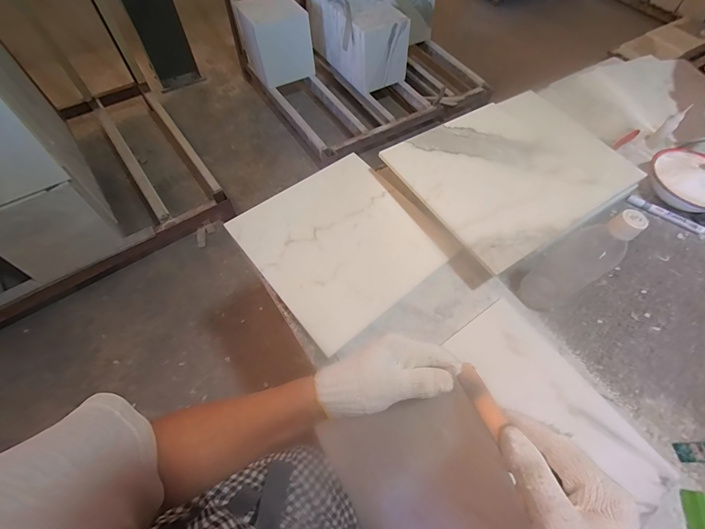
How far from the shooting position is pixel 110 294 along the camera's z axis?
1.299 metres

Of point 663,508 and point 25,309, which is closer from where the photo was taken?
point 663,508

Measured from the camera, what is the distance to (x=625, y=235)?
1.288 ft

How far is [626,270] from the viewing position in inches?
23.10

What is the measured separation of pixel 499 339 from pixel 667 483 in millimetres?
252

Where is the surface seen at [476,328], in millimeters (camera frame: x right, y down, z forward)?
(195, 101, 504)

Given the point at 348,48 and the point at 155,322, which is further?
the point at 348,48

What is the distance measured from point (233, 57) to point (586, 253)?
2287mm

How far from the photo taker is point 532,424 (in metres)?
0.249

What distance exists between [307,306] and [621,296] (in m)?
0.541

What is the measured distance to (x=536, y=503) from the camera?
0.217 metres

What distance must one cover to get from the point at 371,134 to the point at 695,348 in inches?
56.57

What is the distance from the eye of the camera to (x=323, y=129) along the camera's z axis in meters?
1.884

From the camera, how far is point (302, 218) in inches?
22.75

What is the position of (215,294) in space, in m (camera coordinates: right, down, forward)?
(-0.567, 0.126, 1.329)

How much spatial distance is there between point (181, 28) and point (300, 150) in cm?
90.8

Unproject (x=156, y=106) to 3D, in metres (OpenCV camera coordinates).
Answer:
(-1.039, -0.841, 1.703)

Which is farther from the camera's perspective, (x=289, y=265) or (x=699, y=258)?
(x=699, y=258)

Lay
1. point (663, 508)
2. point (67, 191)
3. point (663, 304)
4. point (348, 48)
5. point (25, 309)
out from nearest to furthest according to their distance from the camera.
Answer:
point (663, 508) → point (663, 304) → point (67, 191) → point (25, 309) → point (348, 48)

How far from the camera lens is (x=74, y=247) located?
1.223 metres

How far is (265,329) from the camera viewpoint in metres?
1.262

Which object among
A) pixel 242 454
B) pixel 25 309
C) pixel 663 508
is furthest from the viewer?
pixel 25 309

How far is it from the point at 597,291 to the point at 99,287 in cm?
164.9
